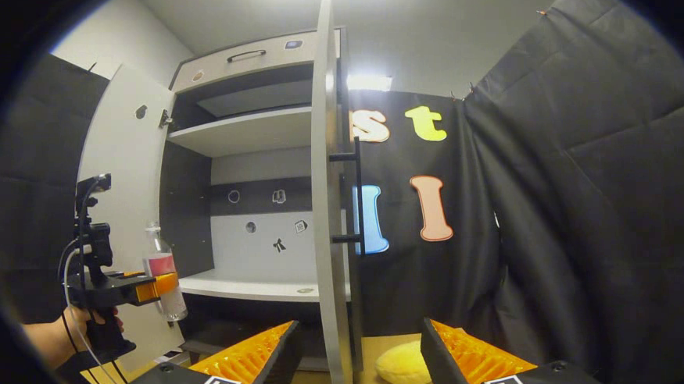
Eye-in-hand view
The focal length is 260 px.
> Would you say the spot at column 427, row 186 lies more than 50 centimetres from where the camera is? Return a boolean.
True
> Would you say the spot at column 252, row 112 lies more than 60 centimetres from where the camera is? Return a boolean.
True
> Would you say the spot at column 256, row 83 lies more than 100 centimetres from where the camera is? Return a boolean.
False
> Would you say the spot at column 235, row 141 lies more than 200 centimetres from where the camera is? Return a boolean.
False
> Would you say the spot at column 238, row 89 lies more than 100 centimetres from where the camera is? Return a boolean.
False
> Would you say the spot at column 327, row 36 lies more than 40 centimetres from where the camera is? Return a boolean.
False
